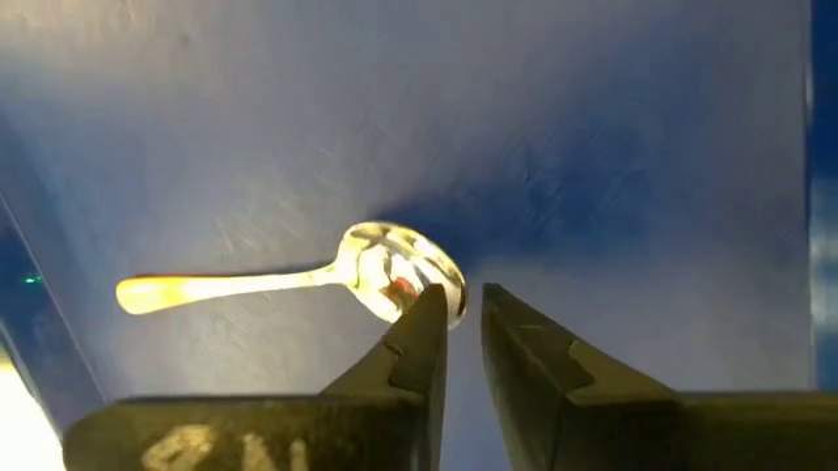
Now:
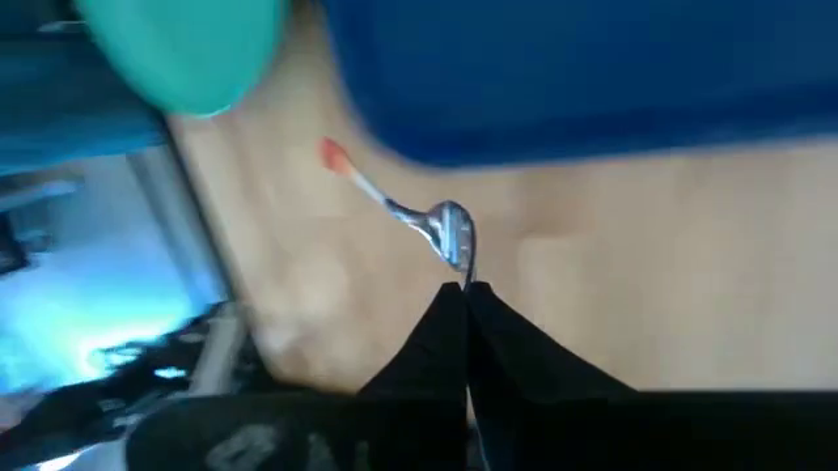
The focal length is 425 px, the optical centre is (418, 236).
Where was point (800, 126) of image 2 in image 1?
out of view
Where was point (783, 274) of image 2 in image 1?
out of view
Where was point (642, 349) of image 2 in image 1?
out of view
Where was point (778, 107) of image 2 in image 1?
out of view
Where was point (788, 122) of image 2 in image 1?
out of view
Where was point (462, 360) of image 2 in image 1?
on the gripper
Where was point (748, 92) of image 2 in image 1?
out of view
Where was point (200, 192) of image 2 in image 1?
out of view
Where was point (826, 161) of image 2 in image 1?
out of view
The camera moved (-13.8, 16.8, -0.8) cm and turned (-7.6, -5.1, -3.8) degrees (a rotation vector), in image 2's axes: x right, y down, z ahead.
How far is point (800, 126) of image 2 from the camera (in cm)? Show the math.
In image 1: out of view, so can't triangulate
Depth ≈ 18.9 cm
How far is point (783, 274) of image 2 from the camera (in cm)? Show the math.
In image 1: out of view, so can't triangulate
Depth ≈ 21.7 cm
